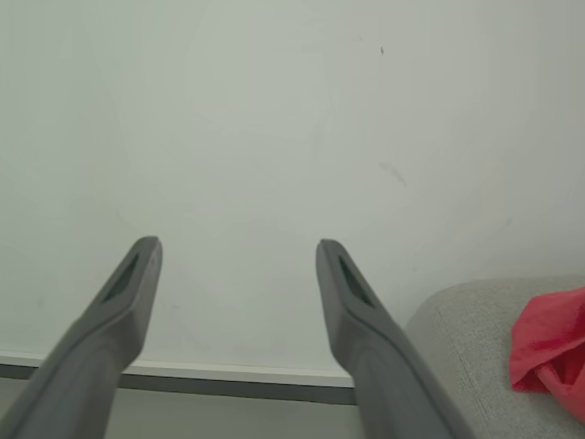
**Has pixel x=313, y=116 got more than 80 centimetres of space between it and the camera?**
nope

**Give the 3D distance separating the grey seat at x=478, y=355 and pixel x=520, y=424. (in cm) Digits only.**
7.7

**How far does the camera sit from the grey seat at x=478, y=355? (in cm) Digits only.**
37.5

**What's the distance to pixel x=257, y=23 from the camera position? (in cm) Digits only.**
51.3

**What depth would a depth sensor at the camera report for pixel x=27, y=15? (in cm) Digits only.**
51.9

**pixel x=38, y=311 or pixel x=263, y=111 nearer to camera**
pixel x=263, y=111

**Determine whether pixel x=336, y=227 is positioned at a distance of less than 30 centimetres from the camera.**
nope

